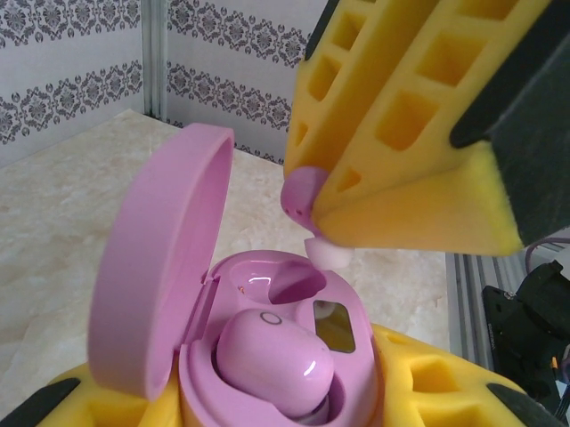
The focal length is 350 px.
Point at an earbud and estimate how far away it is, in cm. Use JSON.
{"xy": [270, 358], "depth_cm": 6.0}
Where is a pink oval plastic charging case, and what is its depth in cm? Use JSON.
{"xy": [165, 245], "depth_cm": 5.3}
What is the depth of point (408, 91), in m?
0.063
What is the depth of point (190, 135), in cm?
6.8
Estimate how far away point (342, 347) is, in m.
0.073
